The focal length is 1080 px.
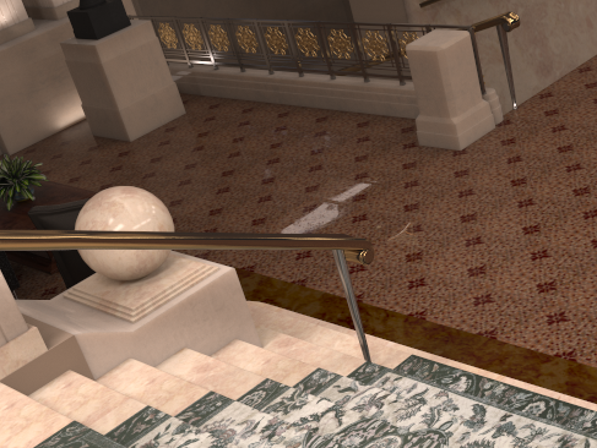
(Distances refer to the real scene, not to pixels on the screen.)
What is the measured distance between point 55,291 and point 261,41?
3.66 meters

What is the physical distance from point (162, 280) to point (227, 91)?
230 inches

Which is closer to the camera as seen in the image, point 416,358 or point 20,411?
point 20,411

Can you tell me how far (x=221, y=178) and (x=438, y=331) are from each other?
3.63 meters

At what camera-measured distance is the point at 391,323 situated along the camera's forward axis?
638 centimetres

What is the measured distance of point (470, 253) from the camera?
6.90 metres

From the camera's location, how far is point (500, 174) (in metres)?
7.88

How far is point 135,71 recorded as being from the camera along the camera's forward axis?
10844 millimetres

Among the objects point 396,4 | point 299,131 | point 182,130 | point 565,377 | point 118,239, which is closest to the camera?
point 118,239

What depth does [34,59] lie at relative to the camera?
1162cm

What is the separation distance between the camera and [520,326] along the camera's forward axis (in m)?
5.96

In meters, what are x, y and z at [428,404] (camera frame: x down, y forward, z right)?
(0.85, 4.99, 0.61)

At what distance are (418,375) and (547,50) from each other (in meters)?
8.79

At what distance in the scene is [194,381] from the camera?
206 inches

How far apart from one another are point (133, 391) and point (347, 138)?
15.5ft

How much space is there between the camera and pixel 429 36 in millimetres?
8539

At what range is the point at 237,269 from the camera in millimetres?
7622

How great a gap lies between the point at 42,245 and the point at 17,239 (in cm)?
10

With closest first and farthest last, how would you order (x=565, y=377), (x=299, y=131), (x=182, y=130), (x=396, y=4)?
(x=565, y=377)
(x=299, y=131)
(x=182, y=130)
(x=396, y=4)

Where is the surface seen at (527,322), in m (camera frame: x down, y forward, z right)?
(0.55, 5.97, 1.29)

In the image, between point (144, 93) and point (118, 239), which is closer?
point (118, 239)

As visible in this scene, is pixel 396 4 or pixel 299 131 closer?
pixel 299 131

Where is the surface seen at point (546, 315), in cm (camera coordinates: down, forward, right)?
(51, 599, 139)
